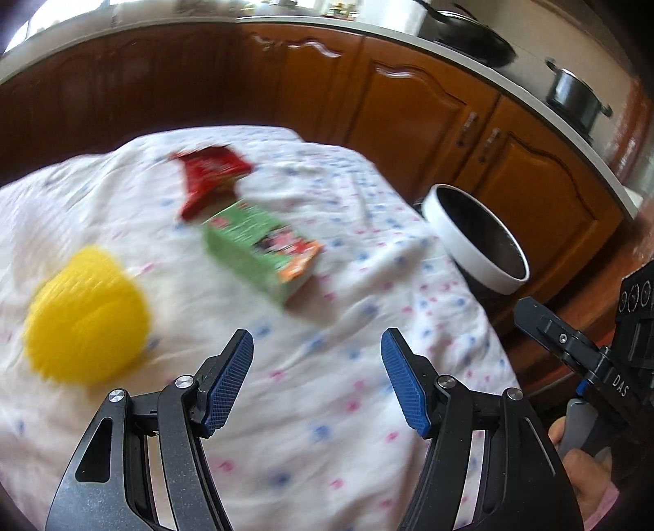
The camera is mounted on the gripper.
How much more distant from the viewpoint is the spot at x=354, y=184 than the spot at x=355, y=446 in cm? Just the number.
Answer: 19
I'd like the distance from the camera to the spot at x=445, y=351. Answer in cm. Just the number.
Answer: 19
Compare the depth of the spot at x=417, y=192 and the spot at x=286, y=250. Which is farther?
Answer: spot at x=417, y=192
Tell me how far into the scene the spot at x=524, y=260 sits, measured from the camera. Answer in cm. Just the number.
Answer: 30
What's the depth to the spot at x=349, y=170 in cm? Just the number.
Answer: 34
